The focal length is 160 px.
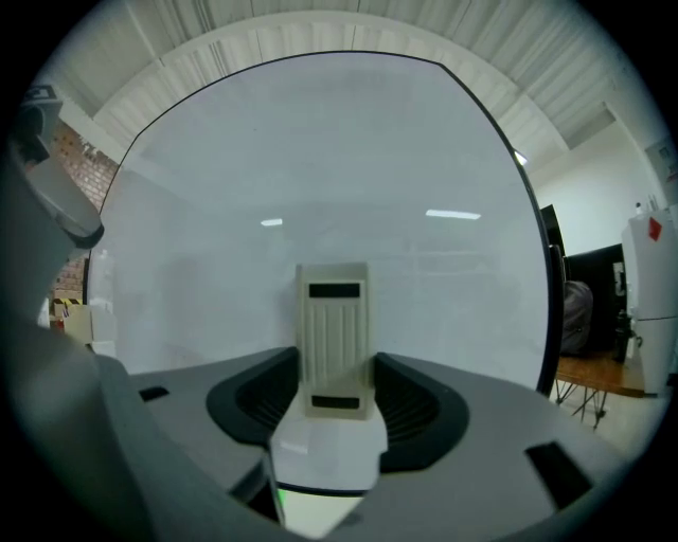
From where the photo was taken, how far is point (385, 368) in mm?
76

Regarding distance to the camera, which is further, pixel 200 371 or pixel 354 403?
pixel 354 403

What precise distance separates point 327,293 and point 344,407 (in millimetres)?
75

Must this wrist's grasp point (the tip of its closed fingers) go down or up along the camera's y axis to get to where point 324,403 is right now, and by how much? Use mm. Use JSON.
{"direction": "down", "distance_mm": 35}

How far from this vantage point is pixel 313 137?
18.6 centimetres

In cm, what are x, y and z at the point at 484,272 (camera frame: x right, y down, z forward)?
(16.8, 0.7, 14.1)

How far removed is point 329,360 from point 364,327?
0.03 meters

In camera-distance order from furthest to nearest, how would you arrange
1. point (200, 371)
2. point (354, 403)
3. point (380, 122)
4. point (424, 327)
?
point (380, 122), point (424, 327), point (354, 403), point (200, 371)

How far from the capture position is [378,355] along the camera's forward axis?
8.9cm

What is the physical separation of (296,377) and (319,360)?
0.02m

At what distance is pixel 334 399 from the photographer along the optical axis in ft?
0.27

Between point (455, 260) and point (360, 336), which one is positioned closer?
point (360, 336)

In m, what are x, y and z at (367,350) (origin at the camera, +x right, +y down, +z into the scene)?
(0.019, 0.050, 0.088)

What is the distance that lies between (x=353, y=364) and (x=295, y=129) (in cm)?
29.5

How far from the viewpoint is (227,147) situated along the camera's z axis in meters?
0.20

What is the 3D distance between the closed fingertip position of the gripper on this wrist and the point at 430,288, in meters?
0.12

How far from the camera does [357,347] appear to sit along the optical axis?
88mm

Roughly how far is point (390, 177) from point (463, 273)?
0.14 meters

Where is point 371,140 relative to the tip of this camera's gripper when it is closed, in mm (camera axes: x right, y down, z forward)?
(55, -222, 72)

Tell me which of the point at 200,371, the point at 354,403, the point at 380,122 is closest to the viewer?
the point at 200,371

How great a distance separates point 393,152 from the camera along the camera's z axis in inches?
6.78

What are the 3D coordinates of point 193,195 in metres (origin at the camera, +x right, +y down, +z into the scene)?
(-0.227, -0.115, 0.192)

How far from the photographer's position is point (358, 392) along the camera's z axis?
3.28 inches

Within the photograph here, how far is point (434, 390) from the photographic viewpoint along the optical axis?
0.04 metres

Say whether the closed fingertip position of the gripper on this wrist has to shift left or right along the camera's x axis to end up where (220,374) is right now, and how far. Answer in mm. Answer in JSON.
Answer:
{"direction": "left", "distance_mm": 40}

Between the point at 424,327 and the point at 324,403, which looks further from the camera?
the point at 424,327

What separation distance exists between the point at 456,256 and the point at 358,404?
16.5cm
